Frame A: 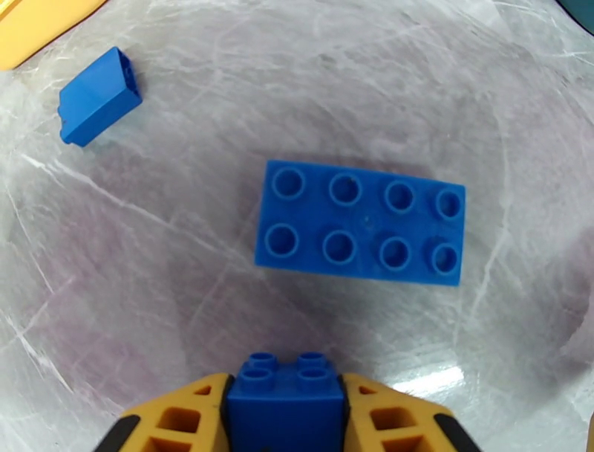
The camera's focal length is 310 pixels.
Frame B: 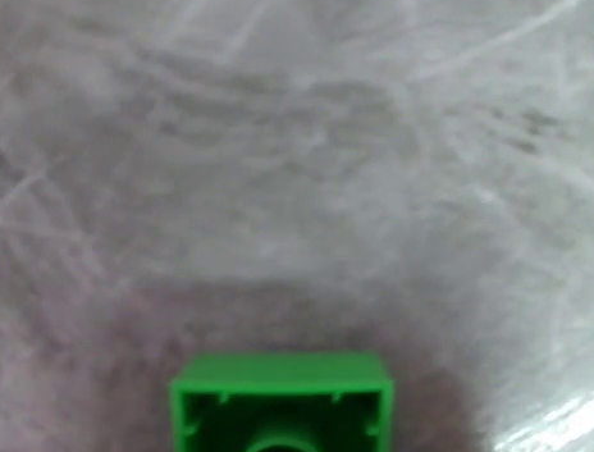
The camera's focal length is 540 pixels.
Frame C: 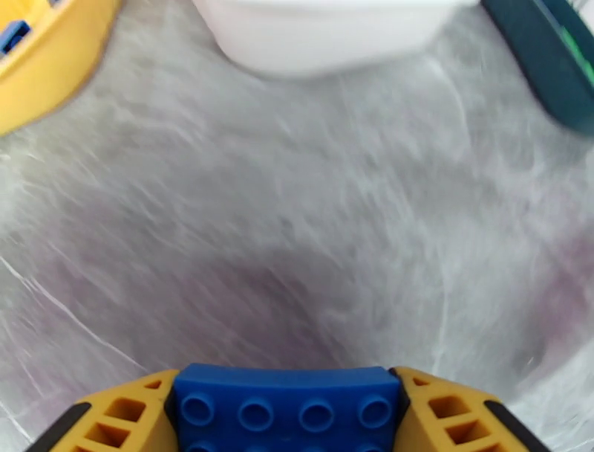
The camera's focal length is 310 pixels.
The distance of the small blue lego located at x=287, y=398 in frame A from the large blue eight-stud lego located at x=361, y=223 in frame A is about 5.2 cm.
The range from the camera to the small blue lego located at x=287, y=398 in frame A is 7.1 cm.
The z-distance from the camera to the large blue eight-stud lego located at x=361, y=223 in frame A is 8.7 cm.
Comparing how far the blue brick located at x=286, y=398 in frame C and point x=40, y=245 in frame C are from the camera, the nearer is the blue brick located at x=286, y=398 in frame C.
